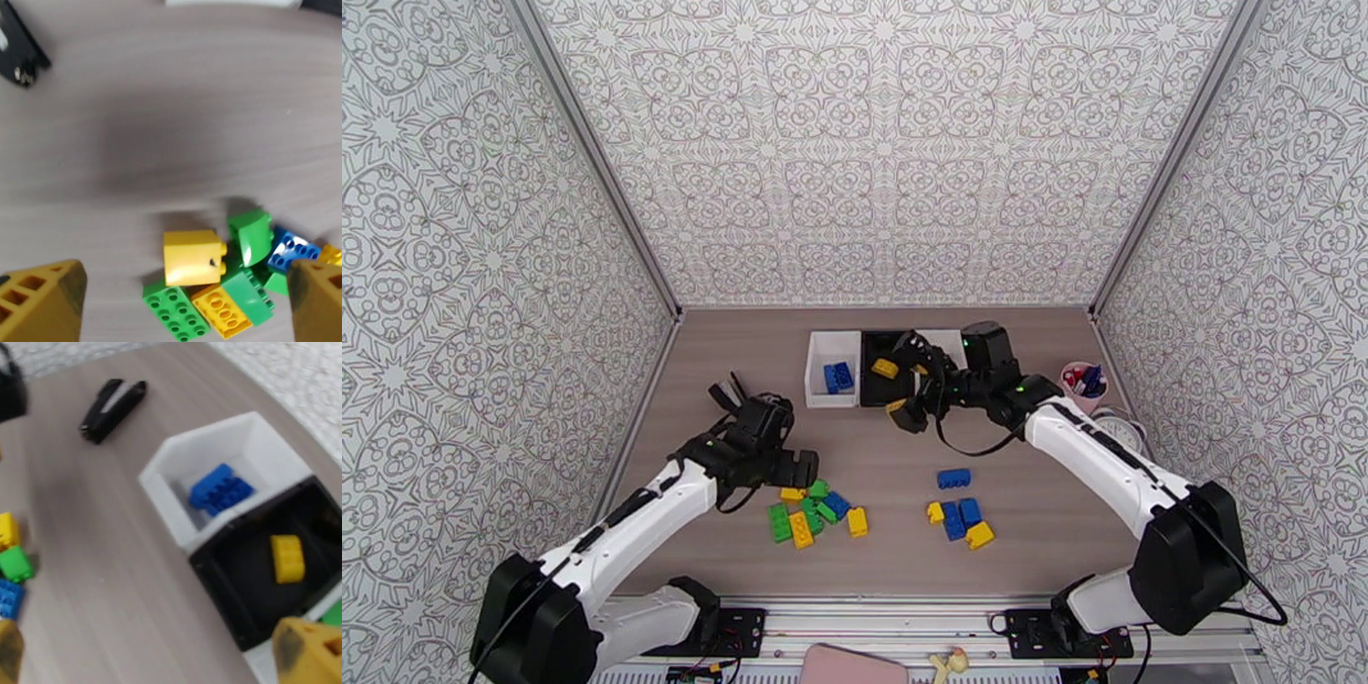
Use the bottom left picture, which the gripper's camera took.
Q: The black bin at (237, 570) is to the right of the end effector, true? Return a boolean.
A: True
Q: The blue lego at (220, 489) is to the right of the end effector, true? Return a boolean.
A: True
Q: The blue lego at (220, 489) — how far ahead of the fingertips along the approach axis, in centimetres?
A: Depth-wise, along the approach, the blue lego at (220, 489) lies in front of the fingers by 26.8 centimetres.
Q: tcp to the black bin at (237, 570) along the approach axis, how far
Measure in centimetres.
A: Looking down the gripper's axis, the fingertips are behind the black bin at (237, 570) by 19.3 centimetres.
